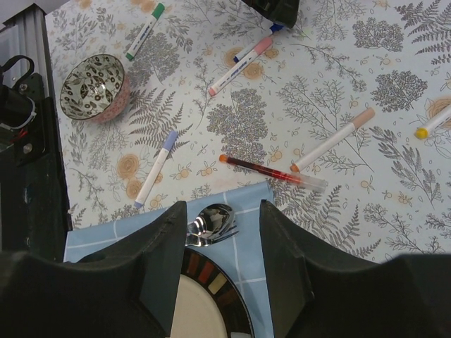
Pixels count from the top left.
The camera sees the yellow cap at x=421, y=133 at a depth of 311 millimetres.
Straight-line range from the fingertips to the red pen at x=317, y=184: 212 millimetres.
To center on the yellow cap at x=421, y=133, the arm must translate right.
